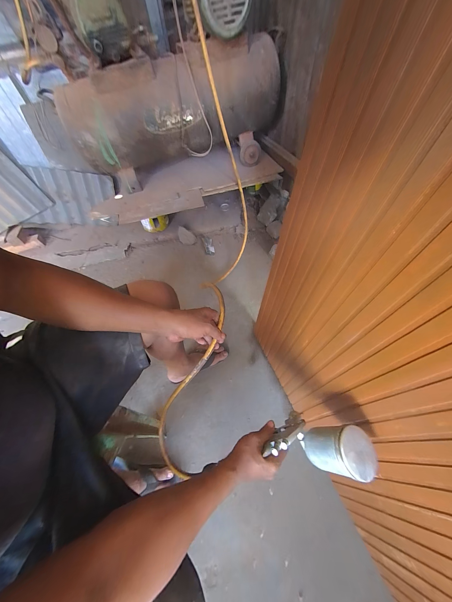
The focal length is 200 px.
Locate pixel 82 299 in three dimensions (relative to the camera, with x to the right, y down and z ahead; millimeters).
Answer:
(-235, -3, 329)

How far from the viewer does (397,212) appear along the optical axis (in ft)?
0.810

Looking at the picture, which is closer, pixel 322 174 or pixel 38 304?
pixel 38 304

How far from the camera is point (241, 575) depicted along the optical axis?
0.538 meters

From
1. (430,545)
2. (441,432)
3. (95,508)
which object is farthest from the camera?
(430,545)

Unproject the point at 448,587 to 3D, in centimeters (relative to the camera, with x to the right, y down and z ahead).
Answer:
(37.0, 47.7, 33.5)

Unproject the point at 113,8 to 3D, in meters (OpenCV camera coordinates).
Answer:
(-0.331, -0.864, 0.593)

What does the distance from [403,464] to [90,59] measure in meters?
1.440

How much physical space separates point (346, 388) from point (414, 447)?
0.127 m

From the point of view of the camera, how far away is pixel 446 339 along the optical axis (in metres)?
0.239

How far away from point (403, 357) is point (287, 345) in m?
0.347

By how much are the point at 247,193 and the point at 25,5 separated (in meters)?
1.088

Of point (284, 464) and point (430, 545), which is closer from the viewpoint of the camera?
point (430, 545)

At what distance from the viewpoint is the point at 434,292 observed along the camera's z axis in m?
0.236

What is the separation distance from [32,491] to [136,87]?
3.495 ft

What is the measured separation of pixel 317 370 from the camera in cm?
51.9

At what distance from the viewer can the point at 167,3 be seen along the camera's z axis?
821 millimetres

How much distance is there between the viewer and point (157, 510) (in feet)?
0.950

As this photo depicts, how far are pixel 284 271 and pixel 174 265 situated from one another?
2.536 ft

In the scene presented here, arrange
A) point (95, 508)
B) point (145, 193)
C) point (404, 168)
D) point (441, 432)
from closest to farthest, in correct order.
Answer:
point (404, 168)
point (441, 432)
point (95, 508)
point (145, 193)

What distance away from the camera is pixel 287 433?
0.416 meters

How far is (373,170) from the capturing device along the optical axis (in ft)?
0.865
